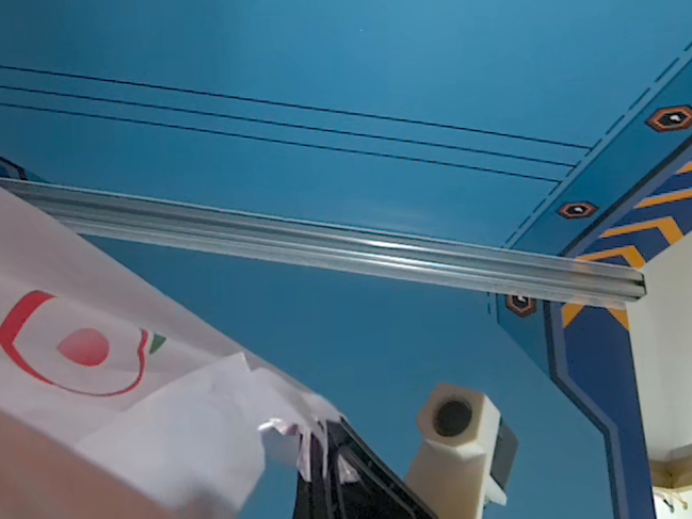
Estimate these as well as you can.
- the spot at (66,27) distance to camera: 63 cm
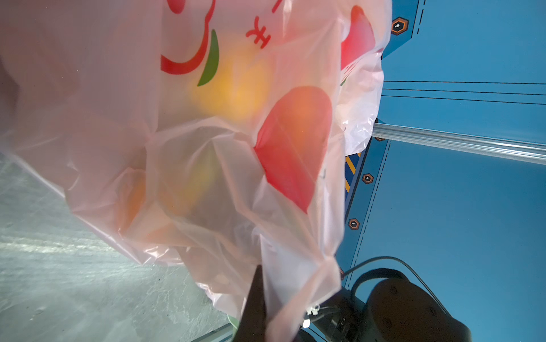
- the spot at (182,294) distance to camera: 25 cm
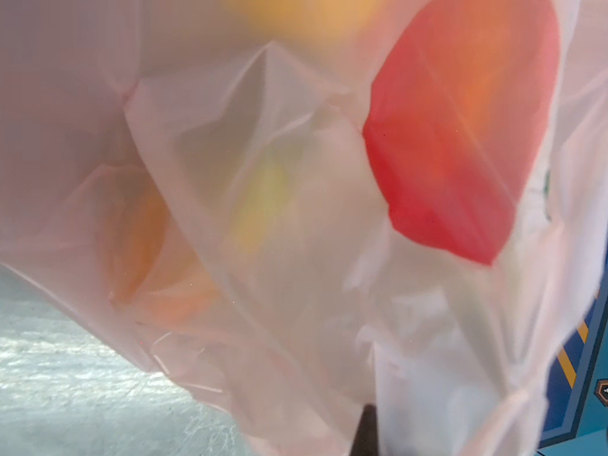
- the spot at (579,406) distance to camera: 67 cm
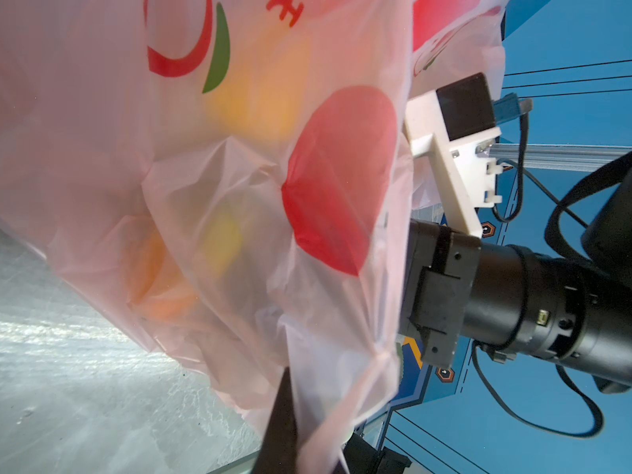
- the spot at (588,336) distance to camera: 14 cm
